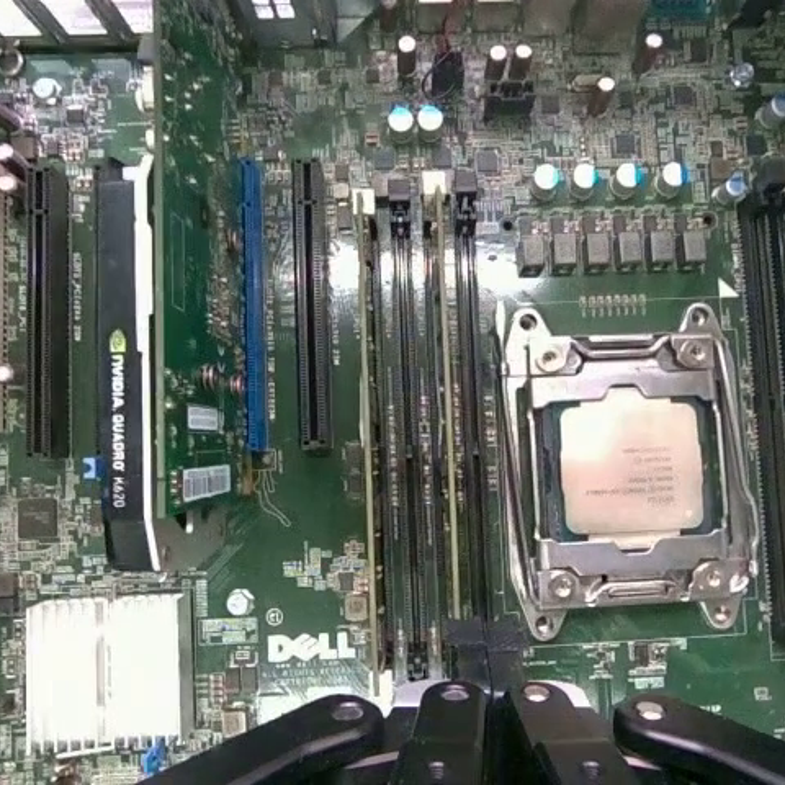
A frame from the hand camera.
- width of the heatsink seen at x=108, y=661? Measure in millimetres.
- I'd put it at 45 millimetres.
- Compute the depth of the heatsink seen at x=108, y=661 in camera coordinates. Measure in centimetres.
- 18.5 centimetres from the camera.
